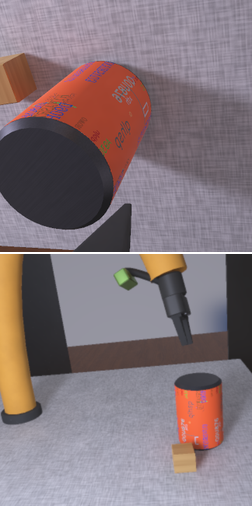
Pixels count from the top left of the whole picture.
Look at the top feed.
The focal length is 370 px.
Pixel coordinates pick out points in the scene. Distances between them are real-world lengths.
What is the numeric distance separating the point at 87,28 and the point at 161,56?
5.8 cm

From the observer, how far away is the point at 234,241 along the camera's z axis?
0.323m

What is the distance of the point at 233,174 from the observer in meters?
0.294

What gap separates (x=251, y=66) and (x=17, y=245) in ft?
1.010

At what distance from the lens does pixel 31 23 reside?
28.2cm

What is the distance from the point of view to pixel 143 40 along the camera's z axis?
0.868 ft

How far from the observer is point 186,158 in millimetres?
299

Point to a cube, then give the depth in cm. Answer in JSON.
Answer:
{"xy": [3, 80], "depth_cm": 27.4}

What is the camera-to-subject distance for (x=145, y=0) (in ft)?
0.826

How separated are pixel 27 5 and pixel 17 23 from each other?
0.018 meters

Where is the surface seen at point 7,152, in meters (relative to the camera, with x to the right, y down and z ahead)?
(-0.064, 0.014, 0.199)

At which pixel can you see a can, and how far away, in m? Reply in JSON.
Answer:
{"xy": [72, 146], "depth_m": 0.186}

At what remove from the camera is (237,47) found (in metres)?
0.249

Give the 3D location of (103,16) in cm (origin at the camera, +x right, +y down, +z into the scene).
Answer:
(-1.6, -7.9, 26.5)

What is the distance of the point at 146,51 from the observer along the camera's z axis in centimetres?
26.8
